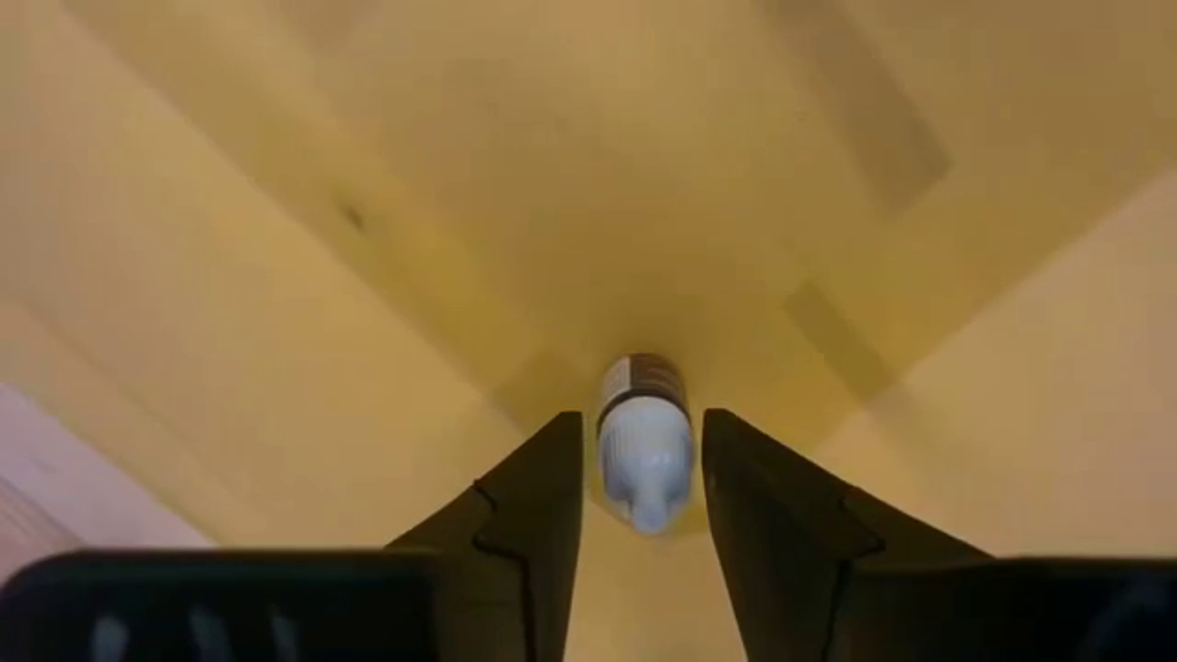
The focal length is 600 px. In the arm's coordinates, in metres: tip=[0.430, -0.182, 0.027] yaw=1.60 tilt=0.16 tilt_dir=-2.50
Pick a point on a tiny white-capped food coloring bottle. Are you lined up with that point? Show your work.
Tiny white-capped food coloring bottle: pixel (644, 442)
Spot straight below the gripper: (648, 440)
Gap right in the image ≈ -0.001 m
Gap up in the image ≈ 0.003 m
Image right, in the arm's axes = (cos(yaw), sin(yaw)) = (cos(1.60), sin(1.60)) = (-0.029, 1.000)
Image up, in the arm's axes = (-sin(yaw), cos(yaw)) = (-1.000, -0.029)
Move = gap right × image right + gap up × image up = -0.001 × (-0.029, 1.000) + 0.003 × (-1.000, -0.029) = (-0.003, -0.001) m
Goal = tip + move = (0.430, -0.182) + (-0.003, -0.001) = (0.427, -0.183) m
Length of the move = √((-0.003)² + (-0.001)²) = 0.003 m
Lined up (within 0.02 m)? 0.003 < 0.02, so yes
